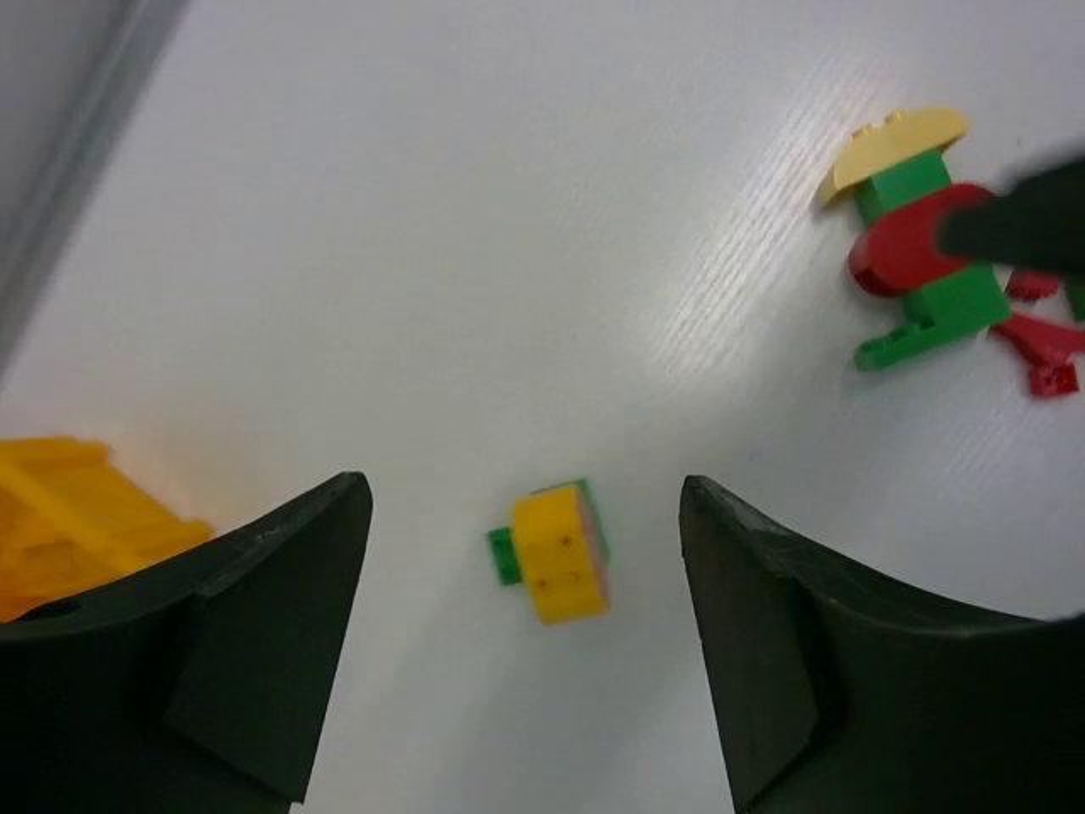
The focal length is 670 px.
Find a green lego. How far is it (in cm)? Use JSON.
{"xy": [918, 177], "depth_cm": 30.0}
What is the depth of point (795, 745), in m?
0.080
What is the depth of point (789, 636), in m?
0.082
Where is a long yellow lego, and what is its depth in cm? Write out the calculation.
Pixel: (555, 535)
Edge pixels: (542, 493), (578, 618)
Size in the image = √((578 − 542)² + (618 − 493)²) = 130 px
Real size ≈ 5.9 cm
Depth = focal length × real size / size in the image = 670 × 5.9 / 130 = 30.4 cm
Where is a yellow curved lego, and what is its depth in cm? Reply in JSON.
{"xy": [933, 128], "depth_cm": 29.7}
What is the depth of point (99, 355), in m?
0.417
